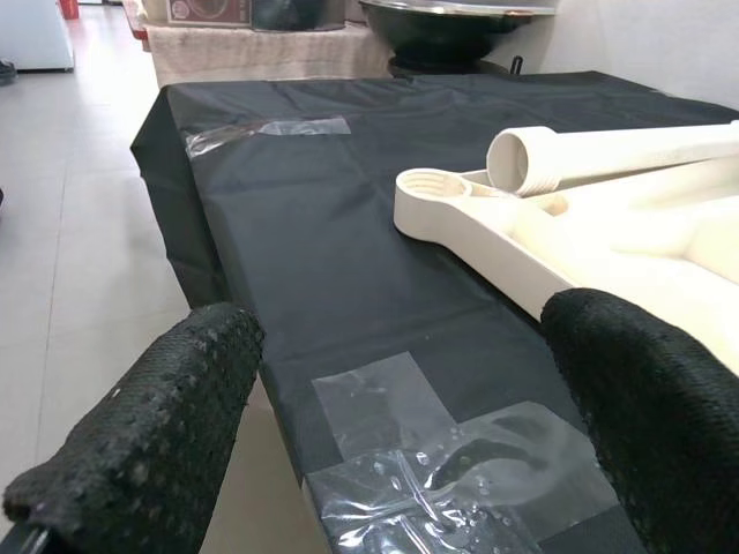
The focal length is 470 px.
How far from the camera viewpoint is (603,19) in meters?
0.863

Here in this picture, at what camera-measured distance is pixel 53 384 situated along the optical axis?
1020 millimetres

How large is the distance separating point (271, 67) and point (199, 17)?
17.9 centimetres

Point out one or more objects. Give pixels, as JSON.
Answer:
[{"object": "empty threaded socket", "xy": [446, 195]}]

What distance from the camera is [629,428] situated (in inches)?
2.89

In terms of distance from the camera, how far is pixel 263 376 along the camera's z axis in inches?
9.16

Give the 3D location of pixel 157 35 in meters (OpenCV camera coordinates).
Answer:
(-0.440, -0.511, 0.967)

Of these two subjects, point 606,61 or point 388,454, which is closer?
point 388,454

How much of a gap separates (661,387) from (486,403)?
15.7cm

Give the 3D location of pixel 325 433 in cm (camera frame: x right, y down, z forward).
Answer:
(-1.9, 6.6, 20.2)

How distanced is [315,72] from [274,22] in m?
0.143

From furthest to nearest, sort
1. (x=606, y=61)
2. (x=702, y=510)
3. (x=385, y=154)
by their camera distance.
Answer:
1. (x=606, y=61)
2. (x=385, y=154)
3. (x=702, y=510)

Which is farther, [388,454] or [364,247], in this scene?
[364,247]

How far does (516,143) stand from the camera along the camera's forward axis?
1.063 feet

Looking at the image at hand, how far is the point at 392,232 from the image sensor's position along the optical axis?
33.7 centimetres

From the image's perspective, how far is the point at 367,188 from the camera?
391 millimetres

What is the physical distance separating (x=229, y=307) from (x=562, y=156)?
0.295m

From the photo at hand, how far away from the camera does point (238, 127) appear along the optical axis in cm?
49.7
